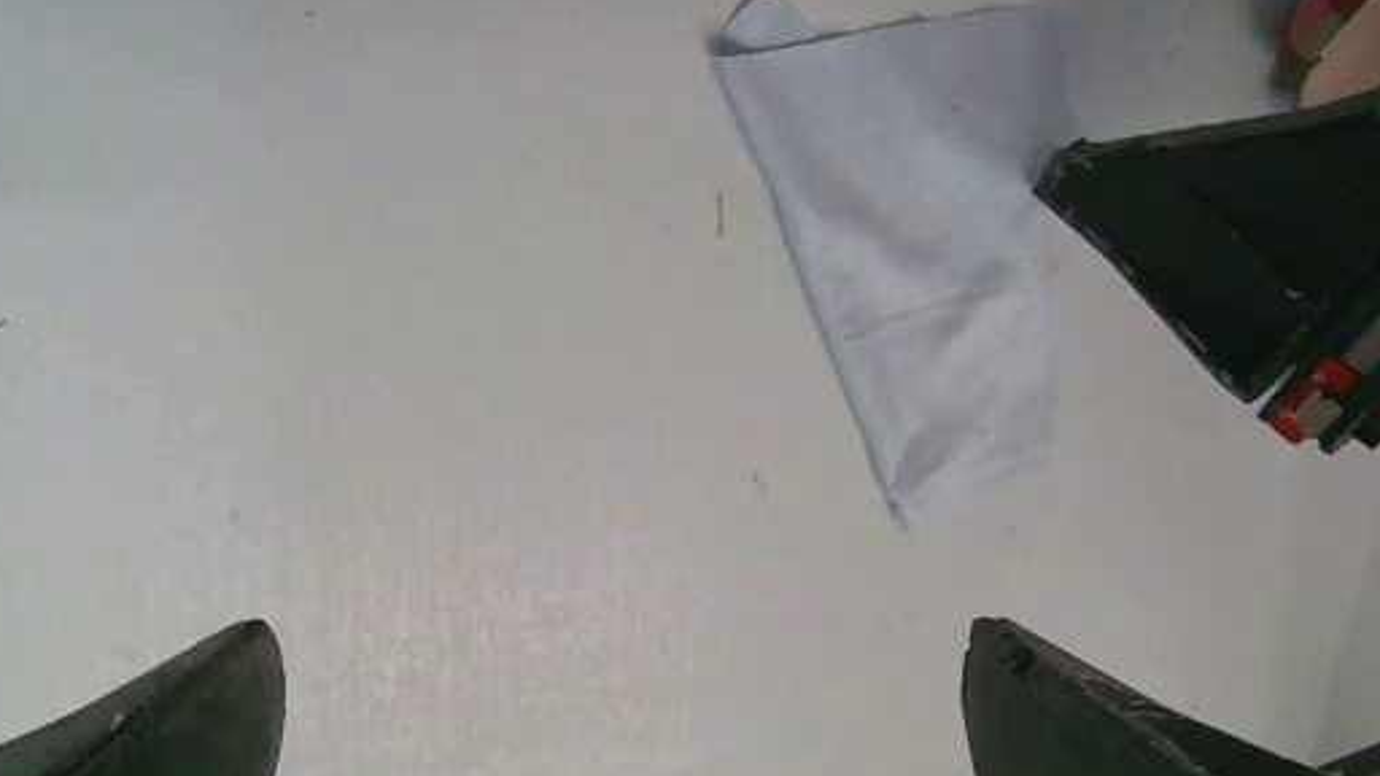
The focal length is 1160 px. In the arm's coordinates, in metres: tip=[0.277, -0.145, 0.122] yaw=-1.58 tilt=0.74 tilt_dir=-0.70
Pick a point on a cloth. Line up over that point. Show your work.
Cloth: at (909, 114)
Going straight down, the gripper lands at: (353, 440)
Gap right in the picture ≈ 0.147 m
Gap up in the picture ≈ 0.063 m
Picture right, in the arm's axes = (cos(yaw), sin(yaw)) = (cos(-1.58), sin(-1.58)) = (-0.009, -1.000)
Picture up, in the arm's axes = (-sin(yaw), cos(yaw)) = (1.000, -0.009)
Move = gap right × picture right + gap up × picture up = 0.147 × (-0.009, -1.000) + 0.063 × (1.000, -0.009) = (0.062, -0.148) m
Goal = tip + move = (0.277, -0.145) + (0.062, -0.148) = (0.339, -0.293) m
Length of the move = √(0.062² + (-0.148)²) = 0.160 m
Lined up already (within 0.02 m)? 0.160 ≥ 0.02, so no
